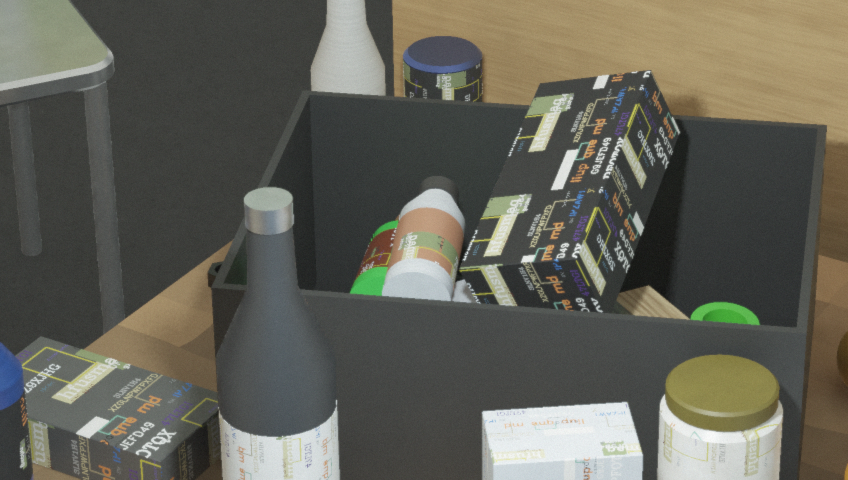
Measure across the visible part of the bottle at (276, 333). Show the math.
True size ≈ 6.2 cm
Endpoints: (225, 336), (324, 332)
Size in the image = √((324 − 225)² + (336 − 332)²) = 99 px
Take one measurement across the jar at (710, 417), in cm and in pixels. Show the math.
True size ≈ 7.9 cm
Endpoints: (660, 417), (782, 417)
Size in the image = 782 − 660 = 122 px
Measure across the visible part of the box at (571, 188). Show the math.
True size ≈ 10.8 cm
Endpoints: (505, 164), (647, 217)
Size in the image = √((647 − 505)² + (217 − 164)²) = 152 px
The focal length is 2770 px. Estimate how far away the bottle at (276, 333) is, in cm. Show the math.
Depth = focal length × true size / size in the image = 2770 × 6.2 / 99 = 173.5 cm
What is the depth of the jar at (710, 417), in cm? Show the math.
Depth = focal length × true size / size in the image = 2770 × 7.9 / 122 = 179.4 cm
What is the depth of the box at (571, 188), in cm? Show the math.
Depth = focal length × true size / size in the image = 2770 × 10.8 / 152 = 196.8 cm
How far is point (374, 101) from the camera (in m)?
2.119
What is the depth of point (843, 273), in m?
2.215
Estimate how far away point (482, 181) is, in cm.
213.7
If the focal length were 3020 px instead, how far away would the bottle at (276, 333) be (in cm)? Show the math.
Depth = focal length × true size / size in the image = 3020 × 6.2 / 99 = 189.1 cm
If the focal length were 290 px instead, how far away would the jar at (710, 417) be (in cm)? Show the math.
Depth = focal length × true size / size in the image = 290 × 7.9 / 122 = 18.8 cm
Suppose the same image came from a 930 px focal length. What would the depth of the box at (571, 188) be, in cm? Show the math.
Depth = focal length × true size / size in the image = 930 × 10.8 / 152 = 66.1 cm
